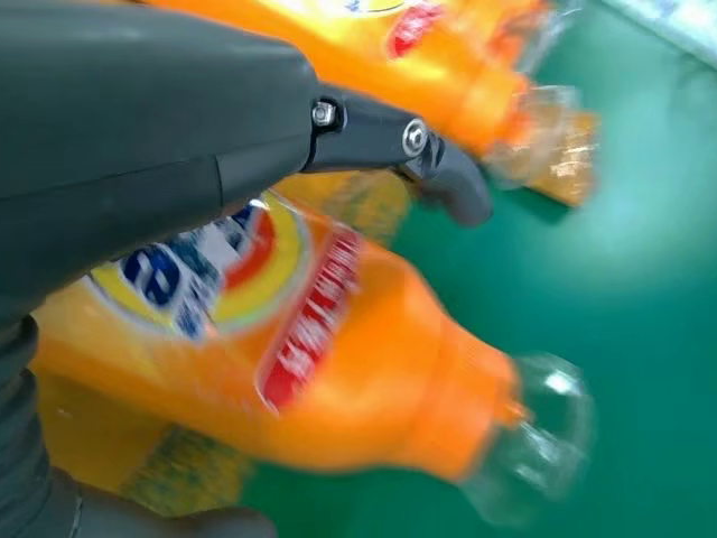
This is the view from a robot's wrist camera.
- Estimate the distance from the camera to the spot at pixel (490, 332).
- 22.6 cm
- Estimate the distance from the camera to the spot at pixel (343, 516).
- 16.3 cm
- Estimate the distance from the camera to the spot at pixel (287, 478).
- 16.6 cm
- Estimate the distance from the camera to the spot at pixel (306, 489).
- 16.5 cm
- Estimate the distance from the camera to the spot at pixel (461, 298).
- 23.3 cm
